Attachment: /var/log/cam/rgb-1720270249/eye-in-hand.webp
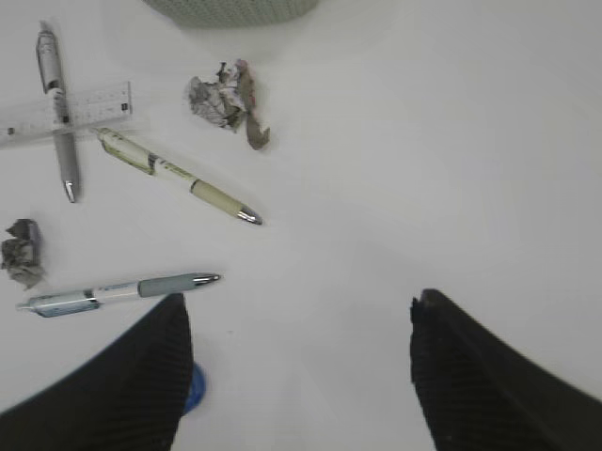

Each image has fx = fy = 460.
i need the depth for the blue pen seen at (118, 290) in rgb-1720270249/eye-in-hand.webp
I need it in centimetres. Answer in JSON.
{"answer_cm": 31.9}

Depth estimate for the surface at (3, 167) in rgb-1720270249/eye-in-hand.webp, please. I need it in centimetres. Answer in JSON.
{"answer_cm": 35.7}

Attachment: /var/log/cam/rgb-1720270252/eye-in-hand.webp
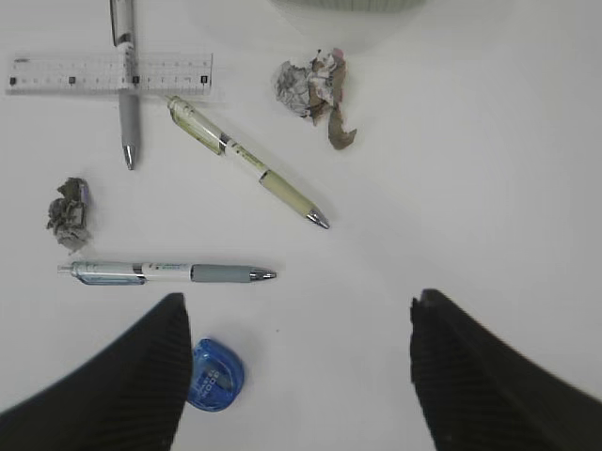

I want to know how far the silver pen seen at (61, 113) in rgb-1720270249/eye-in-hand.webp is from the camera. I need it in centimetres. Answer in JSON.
{"answer_cm": 34.3}

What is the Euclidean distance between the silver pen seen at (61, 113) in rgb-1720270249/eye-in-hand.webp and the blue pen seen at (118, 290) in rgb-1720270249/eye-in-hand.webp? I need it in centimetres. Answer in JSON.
{"answer_cm": 13.9}

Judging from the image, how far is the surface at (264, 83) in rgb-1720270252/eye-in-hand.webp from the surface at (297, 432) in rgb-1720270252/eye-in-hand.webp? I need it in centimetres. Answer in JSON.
{"answer_cm": 23.3}

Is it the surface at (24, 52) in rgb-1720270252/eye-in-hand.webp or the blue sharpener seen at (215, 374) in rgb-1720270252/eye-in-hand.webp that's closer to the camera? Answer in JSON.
{"answer": "blue sharpener seen at (215, 374) in rgb-1720270252/eye-in-hand.webp"}

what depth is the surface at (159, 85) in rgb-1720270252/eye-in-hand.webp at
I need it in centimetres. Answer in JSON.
{"answer_cm": 31.0}

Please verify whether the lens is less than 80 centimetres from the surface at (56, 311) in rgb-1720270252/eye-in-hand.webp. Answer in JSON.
{"answer": true}

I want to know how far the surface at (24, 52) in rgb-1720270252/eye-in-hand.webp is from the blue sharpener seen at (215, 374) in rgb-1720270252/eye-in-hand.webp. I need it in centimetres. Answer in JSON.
{"answer_cm": 26.7}

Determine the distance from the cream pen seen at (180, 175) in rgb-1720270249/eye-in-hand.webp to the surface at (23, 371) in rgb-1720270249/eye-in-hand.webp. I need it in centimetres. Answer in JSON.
{"answer_cm": 18.0}

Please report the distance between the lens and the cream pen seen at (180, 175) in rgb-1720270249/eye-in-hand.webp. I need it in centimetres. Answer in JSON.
{"answer_cm": 32.5}

